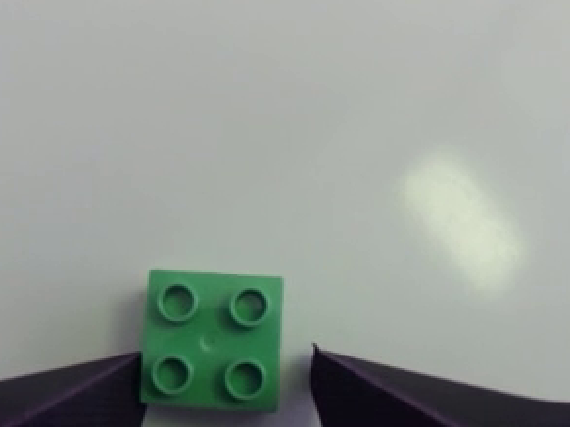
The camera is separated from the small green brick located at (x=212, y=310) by 9.7 cm.
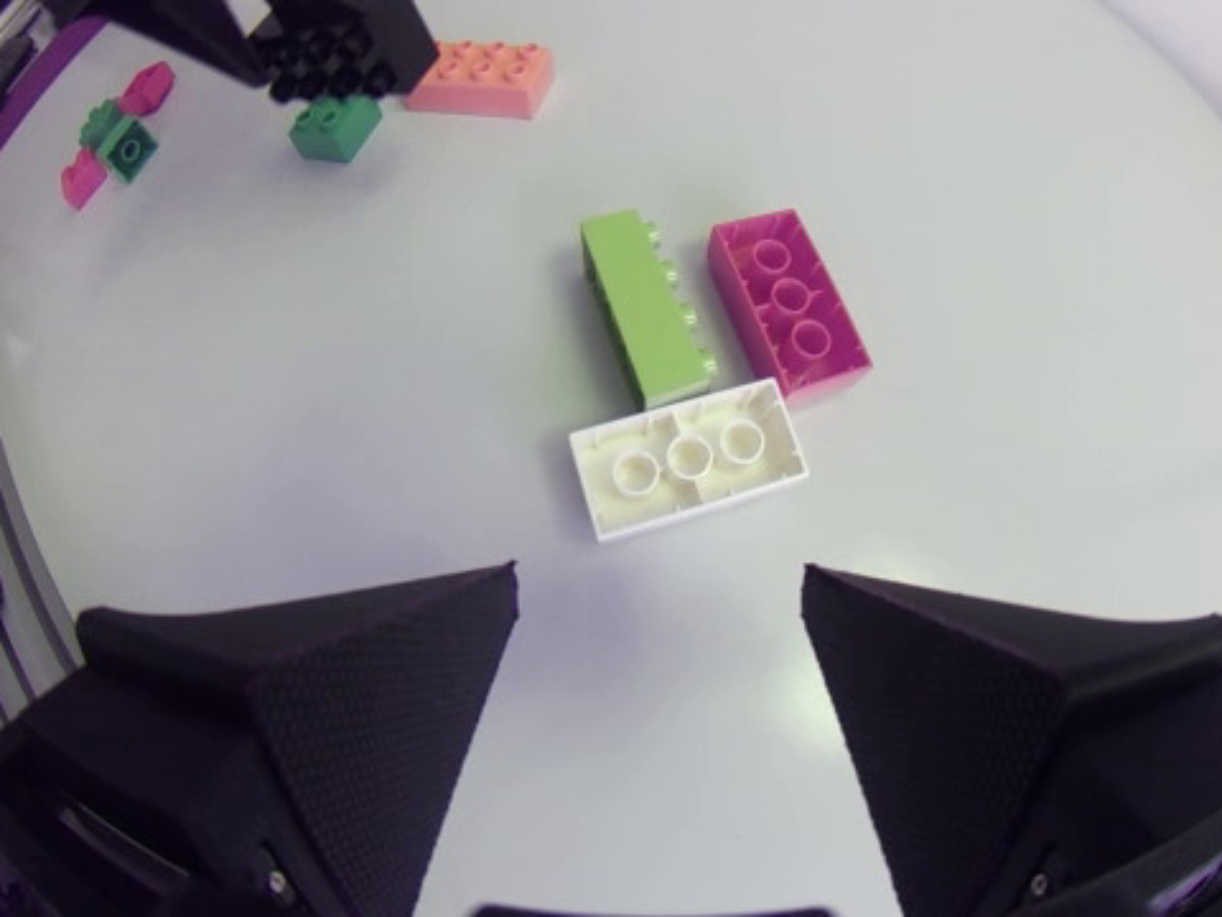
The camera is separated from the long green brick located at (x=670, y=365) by 16.1 cm.
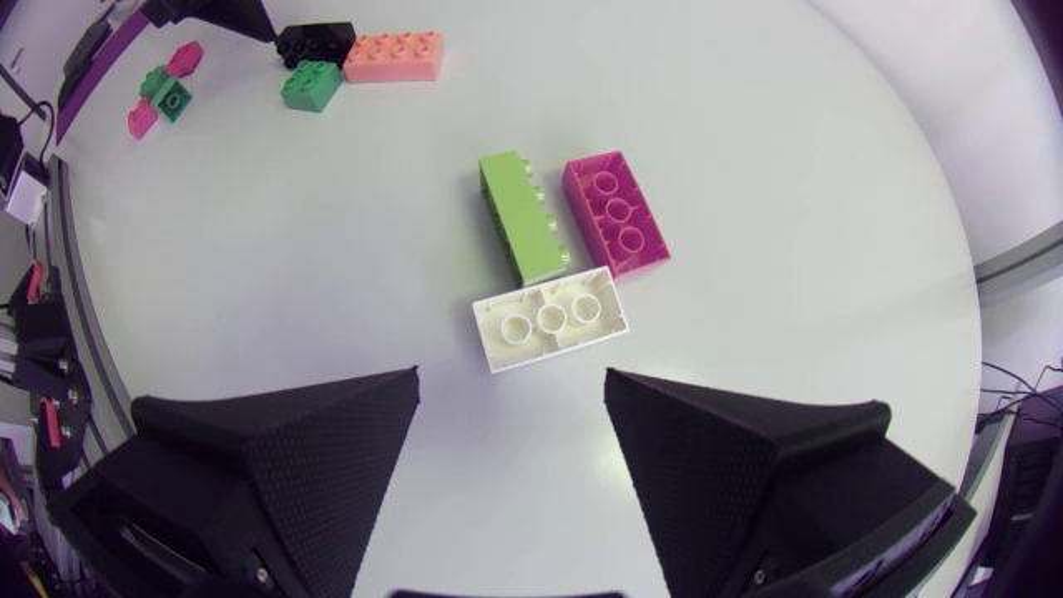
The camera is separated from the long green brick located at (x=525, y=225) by 16.2 cm.
